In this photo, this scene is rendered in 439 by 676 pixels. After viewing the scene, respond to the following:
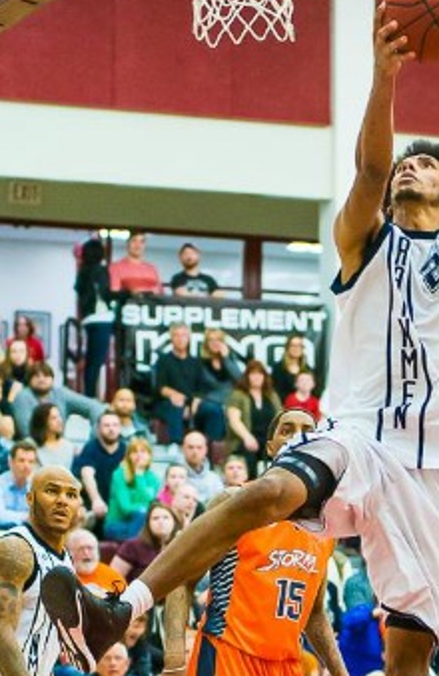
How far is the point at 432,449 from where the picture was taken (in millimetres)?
6702

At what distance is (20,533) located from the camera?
809cm

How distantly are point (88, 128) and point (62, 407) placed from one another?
4.66 meters

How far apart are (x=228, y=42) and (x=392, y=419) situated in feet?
53.7

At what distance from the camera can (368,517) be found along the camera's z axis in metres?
6.64

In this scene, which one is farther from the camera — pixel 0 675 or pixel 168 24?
pixel 168 24

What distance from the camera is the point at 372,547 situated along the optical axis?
6749 mm

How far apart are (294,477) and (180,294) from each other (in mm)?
14221

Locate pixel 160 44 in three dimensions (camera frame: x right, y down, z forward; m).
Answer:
(-0.65, -3.24, 22.44)

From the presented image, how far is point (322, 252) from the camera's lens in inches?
885

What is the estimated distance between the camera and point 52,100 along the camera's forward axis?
21890 millimetres

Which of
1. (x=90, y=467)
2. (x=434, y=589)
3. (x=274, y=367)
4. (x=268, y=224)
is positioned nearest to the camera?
(x=434, y=589)

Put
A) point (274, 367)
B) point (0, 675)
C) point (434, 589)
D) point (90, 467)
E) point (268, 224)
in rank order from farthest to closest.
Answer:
point (268, 224) > point (274, 367) > point (90, 467) > point (0, 675) > point (434, 589)

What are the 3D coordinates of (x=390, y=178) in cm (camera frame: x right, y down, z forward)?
(59, -55, 697)

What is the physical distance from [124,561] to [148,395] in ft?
18.4

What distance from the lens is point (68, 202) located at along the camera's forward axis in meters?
24.6

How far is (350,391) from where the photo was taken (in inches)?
272

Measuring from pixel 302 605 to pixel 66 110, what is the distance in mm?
14684

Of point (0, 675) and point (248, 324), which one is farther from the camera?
point (248, 324)

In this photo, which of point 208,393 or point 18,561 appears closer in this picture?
point 18,561

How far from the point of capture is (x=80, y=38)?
2214 cm

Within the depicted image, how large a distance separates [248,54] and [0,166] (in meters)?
3.19

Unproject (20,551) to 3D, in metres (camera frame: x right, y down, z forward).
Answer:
(-0.79, 0.85, 8.03)
